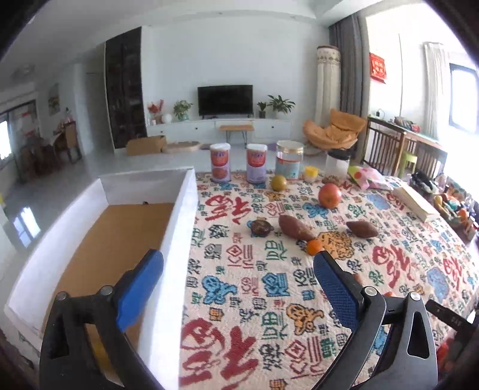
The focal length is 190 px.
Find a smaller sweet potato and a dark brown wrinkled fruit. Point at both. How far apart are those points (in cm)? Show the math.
Smaller sweet potato: at (292, 226), depth ≈ 37.9 cm
Dark brown wrinkled fruit: at (363, 229), depth ≈ 36.1 cm
Difference across the image ≈ 18.2 cm
Depth difference = 37.9 - 36.1 = 1.8 cm
Distance = √(difference across the image² + depth difference²) = √(18.2² + 1.8²) = 18.3 cm
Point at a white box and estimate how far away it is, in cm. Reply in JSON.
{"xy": [92, 206], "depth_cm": 39.0}
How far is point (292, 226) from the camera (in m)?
0.379
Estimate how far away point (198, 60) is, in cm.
234.1
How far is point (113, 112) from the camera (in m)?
2.549
